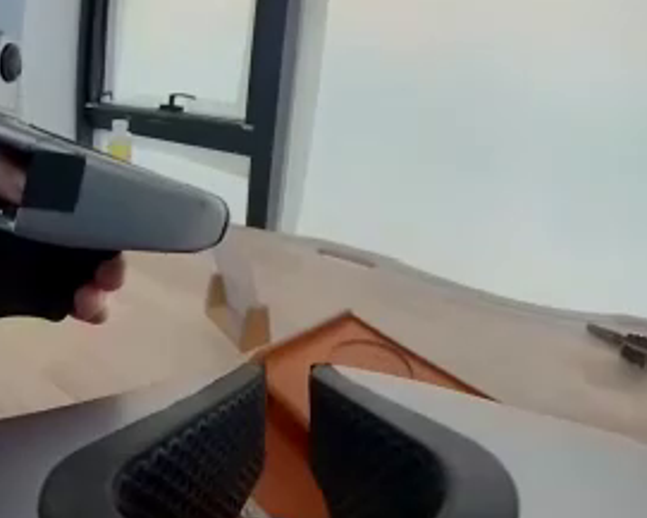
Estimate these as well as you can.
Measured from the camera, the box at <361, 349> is 14.2 inches away.
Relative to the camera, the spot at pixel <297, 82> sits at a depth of 36.9 inches.
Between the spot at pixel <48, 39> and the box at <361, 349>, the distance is 57.4 inches.
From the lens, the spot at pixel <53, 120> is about 42.9 inches away.
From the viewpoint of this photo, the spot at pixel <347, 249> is 29.7 inches away.
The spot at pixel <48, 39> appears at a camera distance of 36.9 inches.
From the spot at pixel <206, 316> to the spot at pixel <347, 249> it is 14.2 inches.
